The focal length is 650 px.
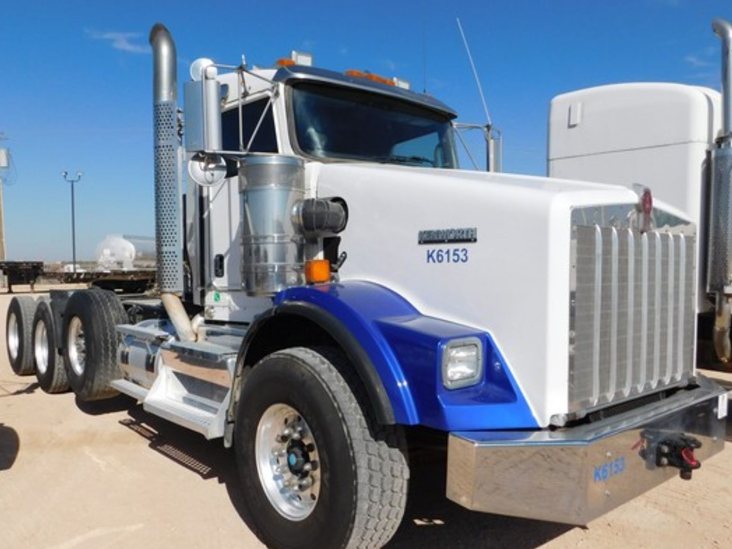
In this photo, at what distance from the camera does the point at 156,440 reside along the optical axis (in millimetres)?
5436

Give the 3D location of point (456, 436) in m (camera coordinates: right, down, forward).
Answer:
(0.37, 0.67, 2.68)

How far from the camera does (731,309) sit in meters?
5.59

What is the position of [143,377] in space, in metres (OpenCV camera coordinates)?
(-1.78, 0.83, 5.19)

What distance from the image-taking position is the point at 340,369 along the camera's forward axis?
10.5 feet

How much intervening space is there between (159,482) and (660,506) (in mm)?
3289

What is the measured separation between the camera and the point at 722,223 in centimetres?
549

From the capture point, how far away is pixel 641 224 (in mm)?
3270

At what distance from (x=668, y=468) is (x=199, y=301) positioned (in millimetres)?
3583

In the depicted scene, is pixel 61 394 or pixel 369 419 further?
pixel 61 394

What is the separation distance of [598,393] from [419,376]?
89 centimetres

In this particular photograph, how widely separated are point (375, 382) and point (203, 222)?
275 cm

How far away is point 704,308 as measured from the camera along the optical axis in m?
5.82

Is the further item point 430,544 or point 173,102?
point 173,102

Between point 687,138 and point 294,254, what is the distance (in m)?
3.82

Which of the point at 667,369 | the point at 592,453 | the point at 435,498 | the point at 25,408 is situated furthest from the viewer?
the point at 25,408

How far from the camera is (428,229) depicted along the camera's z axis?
3.28 m

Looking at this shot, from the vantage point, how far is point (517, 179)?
11.3ft

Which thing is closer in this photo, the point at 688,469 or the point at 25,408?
the point at 688,469

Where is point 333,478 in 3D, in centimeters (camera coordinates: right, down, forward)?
(-15, 93, 297)

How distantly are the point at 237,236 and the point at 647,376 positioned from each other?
2.74m

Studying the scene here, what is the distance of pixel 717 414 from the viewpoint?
357 cm

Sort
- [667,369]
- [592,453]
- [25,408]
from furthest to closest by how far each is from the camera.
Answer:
[25,408], [667,369], [592,453]
